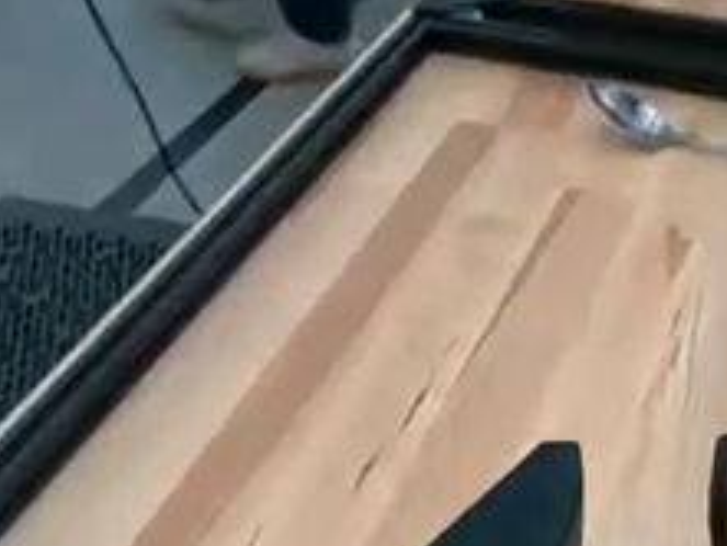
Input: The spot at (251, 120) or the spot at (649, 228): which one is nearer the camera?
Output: The spot at (649, 228), I think.
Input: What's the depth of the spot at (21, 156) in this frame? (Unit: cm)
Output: About 223.6 cm.
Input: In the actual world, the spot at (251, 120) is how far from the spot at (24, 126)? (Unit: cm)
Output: 45.9 cm or so.
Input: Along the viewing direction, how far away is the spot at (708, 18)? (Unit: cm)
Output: Depth: 72.2 cm.
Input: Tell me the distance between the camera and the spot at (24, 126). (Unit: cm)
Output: Around 232.5 cm.
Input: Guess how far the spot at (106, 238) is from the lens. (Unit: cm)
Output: Depth: 98.8 cm.
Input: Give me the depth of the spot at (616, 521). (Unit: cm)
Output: The depth is 42.6 cm.
